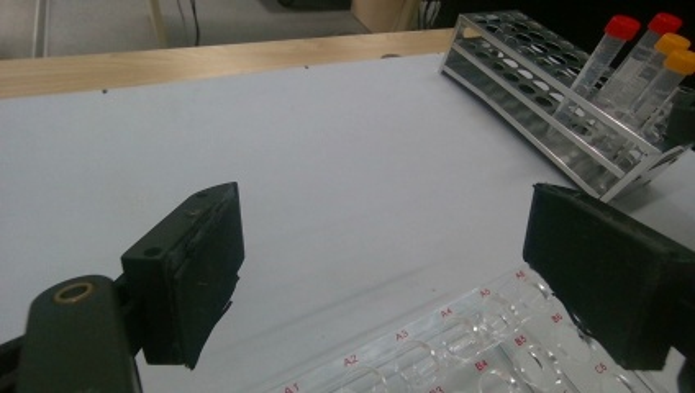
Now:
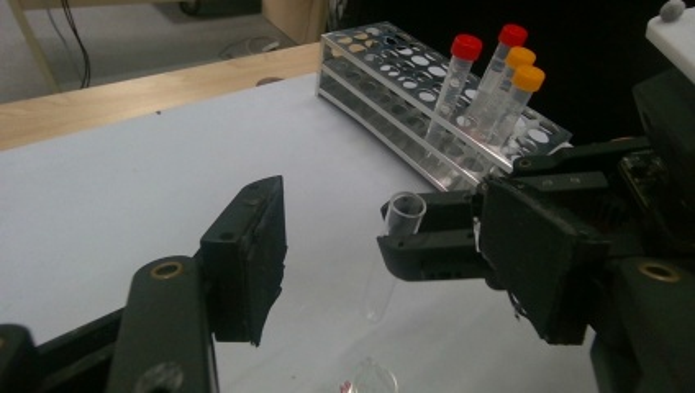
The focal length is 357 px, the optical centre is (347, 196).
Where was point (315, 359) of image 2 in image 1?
[451, 280]
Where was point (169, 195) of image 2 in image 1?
[321, 132]
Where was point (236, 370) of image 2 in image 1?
[386, 274]
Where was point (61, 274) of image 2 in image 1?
[245, 175]
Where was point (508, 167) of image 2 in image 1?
[650, 148]
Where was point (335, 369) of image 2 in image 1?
[468, 291]
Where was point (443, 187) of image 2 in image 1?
[563, 164]
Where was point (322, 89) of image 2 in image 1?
[446, 66]
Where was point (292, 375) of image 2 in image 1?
[432, 288]
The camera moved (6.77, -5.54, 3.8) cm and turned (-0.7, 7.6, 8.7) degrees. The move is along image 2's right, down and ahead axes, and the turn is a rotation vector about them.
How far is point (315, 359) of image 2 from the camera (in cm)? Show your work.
In image 1: (451, 280)
Lens distortion: small
With the camera's turn undone = (451, 280) rotated by (0.7, -7.6, -8.7) degrees = (412, 260)
Disparity in y = 260 − 359 = -99 px
Pixels from centre = 260 − 196 = 64 px
Depth = (focal length × move down − pixels from centre × move ahead) / disparity = (357 × (-5.54) − 64 × 3.8) / (-99) = (-1977.78 − 243.2) / (-99) = -2220.98 / (-99) = 22.4 cm
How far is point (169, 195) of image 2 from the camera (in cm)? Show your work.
In image 1: (321, 132)
Lens distortion: small
With the camera's turn undone = (321, 132) rotated by (0.7, -7.6, -8.7) degrees = (263, 135)
Disparity in x = 263 − 169 = 94 px
Pixels from centre = 263 − 347 = -84 px
Depth = (focal length × move right − pixels from centre × move ahead) / disparity = (357 × 6.77 − (-84) × 3.8) / 94 = (2416.89 − (-319.2)) / 94 = 2736.09 / 94 = 29.1 cm
